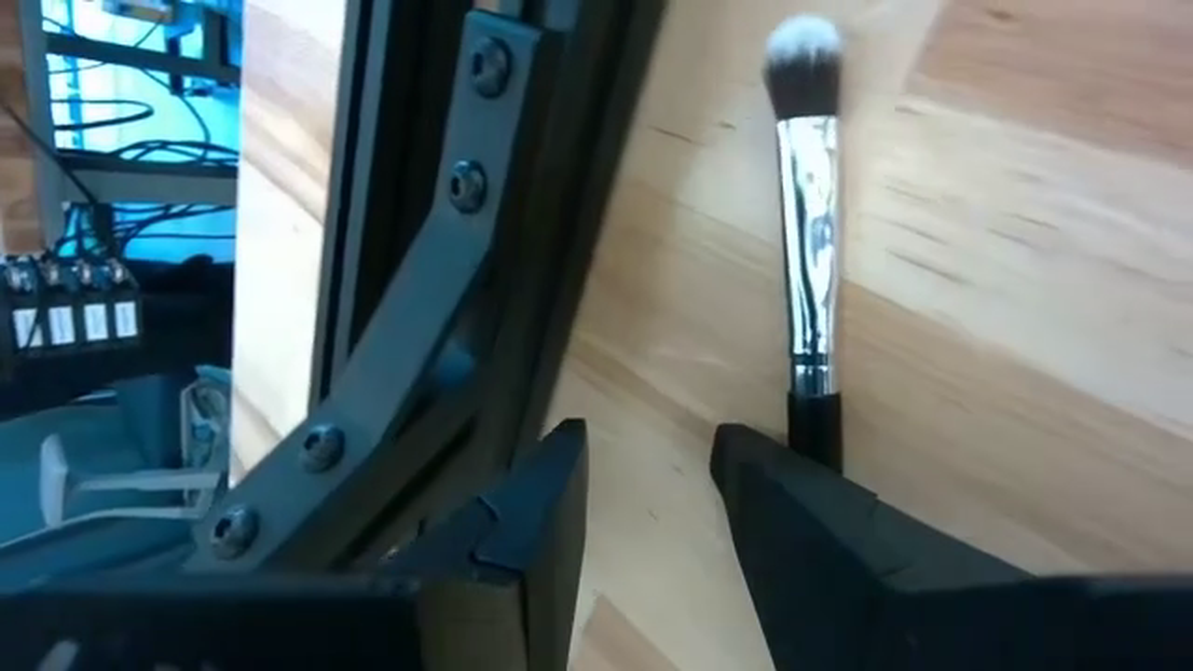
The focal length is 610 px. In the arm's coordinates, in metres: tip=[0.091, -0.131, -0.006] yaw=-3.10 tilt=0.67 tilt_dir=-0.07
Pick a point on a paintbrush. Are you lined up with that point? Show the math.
Paintbrush: pixel (811, 222)
Where the gripper would land if lowered vertically: (679, 433)
Error right in the picture ≈ 0.022 m
Error up in the picture ≈ 0.040 m
Picture right, in the arm's axes = (cos(yaw), sin(yaw)) = (cos(-3.10), sin(-3.10)) = (-0.999, -0.042)
Picture up, in the arm's axes = (-sin(yaw), cos(yaw)) = (0.042, -0.999)
Move = error right * picture right + error up * picture up = 0.022 * (-0.999, -0.042) + 0.040 * (0.042, -0.999) = (-0.020, -0.041) m
Goal = tip + move = (0.091, -0.131) + (-0.020, -0.041) = (0.071, -0.172) m
Length of the move = sqrt((-0.020)^2 + (-0.041)^2) = 0.046 m
Lined up (within 0.02 m)? 0.046 >= 0.02, so no
